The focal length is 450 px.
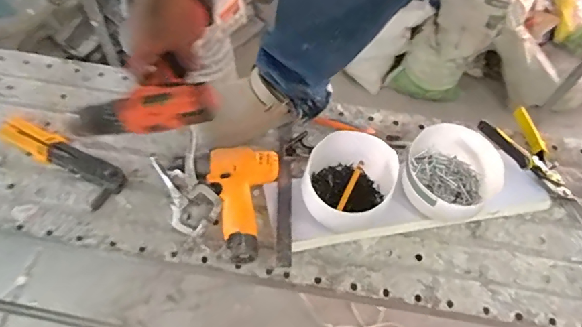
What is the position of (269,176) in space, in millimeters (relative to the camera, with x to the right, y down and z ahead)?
(-36, 22, 772)

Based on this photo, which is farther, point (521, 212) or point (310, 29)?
point (521, 212)

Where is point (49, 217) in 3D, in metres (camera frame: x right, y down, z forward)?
(-0.404, 0.090, 0.755)

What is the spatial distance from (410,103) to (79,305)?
1.94 m

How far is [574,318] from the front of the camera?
70.3 cm

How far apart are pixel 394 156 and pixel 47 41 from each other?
1.91m

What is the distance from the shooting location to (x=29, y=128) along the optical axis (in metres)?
0.83

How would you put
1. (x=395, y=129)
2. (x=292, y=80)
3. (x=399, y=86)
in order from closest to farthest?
(x=292, y=80) → (x=395, y=129) → (x=399, y=86)

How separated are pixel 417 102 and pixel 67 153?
2.08 m

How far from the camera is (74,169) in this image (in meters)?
0.78

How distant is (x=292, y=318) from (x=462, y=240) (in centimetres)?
127.1

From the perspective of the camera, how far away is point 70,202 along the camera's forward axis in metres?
0.77

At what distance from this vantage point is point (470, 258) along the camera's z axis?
74.8 centimetres

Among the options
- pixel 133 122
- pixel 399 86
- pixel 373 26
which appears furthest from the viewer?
pixel 399 86

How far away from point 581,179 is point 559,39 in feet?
6.47

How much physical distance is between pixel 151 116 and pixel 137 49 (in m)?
0.08

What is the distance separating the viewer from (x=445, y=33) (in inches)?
88.22

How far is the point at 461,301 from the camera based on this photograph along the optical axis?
2.331 ft

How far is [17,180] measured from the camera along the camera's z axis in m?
0.79

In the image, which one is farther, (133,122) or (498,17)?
(498,17)

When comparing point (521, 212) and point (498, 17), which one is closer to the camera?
point (521, 212)

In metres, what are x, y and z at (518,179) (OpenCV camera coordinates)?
(0.407, 0.028, 0.806)

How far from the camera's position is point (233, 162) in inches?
30.51
